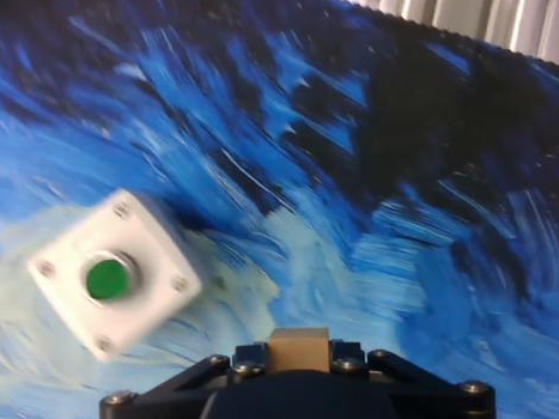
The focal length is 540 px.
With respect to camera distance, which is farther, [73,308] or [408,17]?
[408,17]

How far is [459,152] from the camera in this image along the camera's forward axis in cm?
37.1

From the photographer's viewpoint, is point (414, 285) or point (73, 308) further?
point (414, 285)

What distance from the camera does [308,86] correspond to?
37.3 cm

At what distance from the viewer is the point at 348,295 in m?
0.37

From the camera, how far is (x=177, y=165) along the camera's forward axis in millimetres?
375

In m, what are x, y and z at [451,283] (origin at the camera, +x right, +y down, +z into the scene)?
(0.120, 0.051, 0.372)

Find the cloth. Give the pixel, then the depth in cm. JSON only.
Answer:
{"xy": [461, 207], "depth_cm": 37.1}

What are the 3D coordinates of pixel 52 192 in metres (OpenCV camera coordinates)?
(-0.154, -0.012, 0.376)

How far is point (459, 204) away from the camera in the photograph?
0.37 meters

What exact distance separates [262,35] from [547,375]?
0.31 metres

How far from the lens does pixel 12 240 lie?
377 mm

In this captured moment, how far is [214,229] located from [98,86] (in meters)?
0.12

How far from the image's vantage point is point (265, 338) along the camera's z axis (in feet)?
1.23

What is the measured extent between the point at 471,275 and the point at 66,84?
0.31m

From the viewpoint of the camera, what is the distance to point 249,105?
37.4 cm

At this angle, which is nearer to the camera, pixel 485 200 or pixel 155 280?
pixel 155 280

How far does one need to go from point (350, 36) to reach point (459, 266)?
6.97 inches
